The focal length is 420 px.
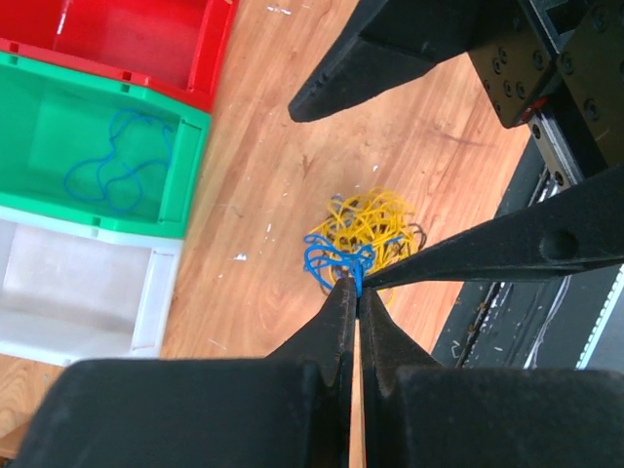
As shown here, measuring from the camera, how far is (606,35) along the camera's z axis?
91mm

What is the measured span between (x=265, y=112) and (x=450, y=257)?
0.353 meters

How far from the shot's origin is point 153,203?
1.446 ft

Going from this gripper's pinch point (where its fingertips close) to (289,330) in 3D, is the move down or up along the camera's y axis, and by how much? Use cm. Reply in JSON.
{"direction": "down", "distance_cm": 8.1}

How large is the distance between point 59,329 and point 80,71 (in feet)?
0.774

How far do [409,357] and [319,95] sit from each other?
112 millimetres

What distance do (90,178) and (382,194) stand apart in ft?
0.961

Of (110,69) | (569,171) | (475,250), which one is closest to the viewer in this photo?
(475,250)

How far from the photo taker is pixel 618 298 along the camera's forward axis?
0.427 m

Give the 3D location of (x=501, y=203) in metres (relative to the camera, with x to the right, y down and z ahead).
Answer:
(0.207, -0.034, 0.439)

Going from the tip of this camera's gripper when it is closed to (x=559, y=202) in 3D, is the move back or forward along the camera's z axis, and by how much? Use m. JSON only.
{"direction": "back", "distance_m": 0.055}

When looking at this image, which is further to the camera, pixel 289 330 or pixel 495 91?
pixel 289 330

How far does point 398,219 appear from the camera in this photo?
429mm

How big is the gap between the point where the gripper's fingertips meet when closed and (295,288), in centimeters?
29.9

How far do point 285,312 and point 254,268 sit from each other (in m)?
0.055

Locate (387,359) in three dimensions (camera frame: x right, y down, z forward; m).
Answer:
(0.015, 0.024, 0.080)

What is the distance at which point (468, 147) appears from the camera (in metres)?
0.430

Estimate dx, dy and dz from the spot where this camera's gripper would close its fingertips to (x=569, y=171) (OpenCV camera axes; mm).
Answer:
(74, -42, -10)

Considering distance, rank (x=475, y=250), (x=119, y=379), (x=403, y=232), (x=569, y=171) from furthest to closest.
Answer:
(x=403, y=232)
(x=569, y=171)
(x=475, y=250)
(x=119, y=379)

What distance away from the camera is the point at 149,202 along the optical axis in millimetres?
441

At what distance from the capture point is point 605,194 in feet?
0.274

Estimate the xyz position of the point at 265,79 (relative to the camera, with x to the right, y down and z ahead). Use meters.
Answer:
(-0.046, -0.157, 0.435)

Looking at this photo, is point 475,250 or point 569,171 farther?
point 569,171

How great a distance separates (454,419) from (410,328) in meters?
0.430

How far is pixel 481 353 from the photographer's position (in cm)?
43.9

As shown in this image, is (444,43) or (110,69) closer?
(444,43)

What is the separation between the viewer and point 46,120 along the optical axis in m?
0.441
